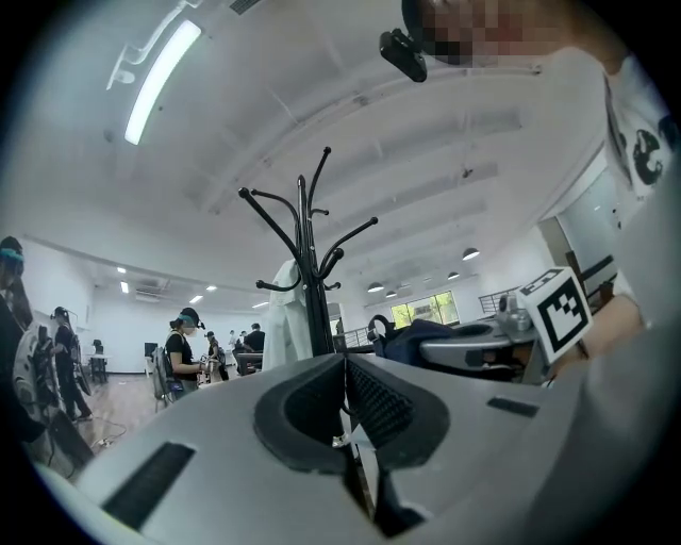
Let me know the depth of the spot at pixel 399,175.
2604 millimetres
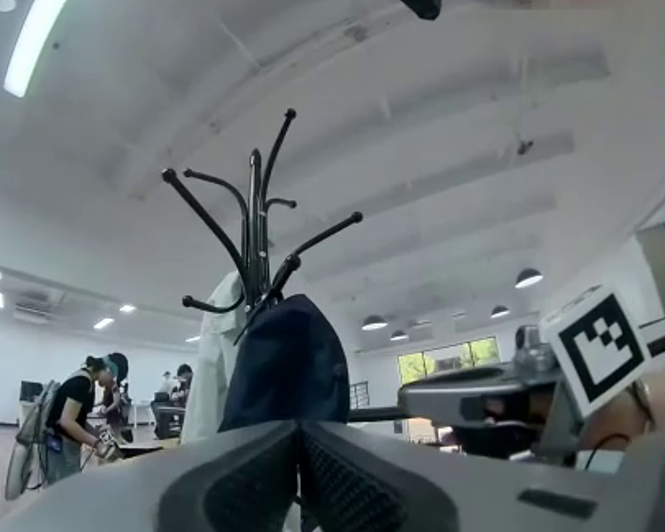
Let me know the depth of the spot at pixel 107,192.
2200 millimetres
